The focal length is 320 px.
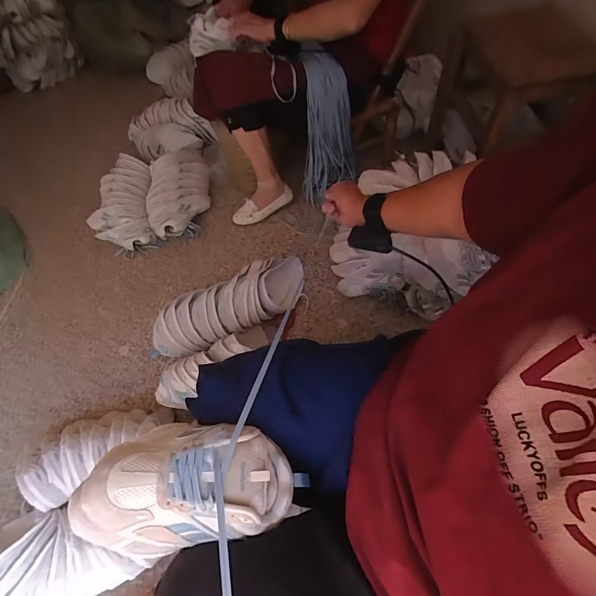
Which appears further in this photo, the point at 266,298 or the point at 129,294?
the point at 129,294

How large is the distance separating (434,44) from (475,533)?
113.6 centimetres

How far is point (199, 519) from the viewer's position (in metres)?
0.36

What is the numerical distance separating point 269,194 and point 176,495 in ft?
3.08

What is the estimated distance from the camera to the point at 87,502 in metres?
0.34

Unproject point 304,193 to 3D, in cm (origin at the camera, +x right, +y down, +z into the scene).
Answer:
(2.4, -36.8, 113.3)

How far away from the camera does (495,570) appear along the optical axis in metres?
0.21

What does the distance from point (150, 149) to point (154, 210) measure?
1.265 ft

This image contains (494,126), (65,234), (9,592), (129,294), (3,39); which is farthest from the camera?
(3,39)

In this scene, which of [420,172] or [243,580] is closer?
[243,580]

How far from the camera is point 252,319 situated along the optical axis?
2.979 ft

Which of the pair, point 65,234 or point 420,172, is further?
point 65,234

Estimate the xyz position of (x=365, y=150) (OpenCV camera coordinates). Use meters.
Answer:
(0.233, -0.506, 1.099)

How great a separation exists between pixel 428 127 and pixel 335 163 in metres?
0.38

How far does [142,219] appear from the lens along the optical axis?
3.752 feet

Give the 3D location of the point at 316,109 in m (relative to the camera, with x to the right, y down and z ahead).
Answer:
(0.051, -0.527, 0.895)

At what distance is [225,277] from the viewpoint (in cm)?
108.9

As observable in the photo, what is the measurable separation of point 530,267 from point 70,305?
1283 millimetres

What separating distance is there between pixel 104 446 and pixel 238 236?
739mm

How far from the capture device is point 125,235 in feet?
3.68

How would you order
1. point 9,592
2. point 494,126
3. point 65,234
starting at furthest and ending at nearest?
1. point 65,234
2. point 494,126
3. point 9,592

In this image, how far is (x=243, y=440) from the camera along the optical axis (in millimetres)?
379

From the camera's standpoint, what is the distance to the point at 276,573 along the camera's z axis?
0.33m
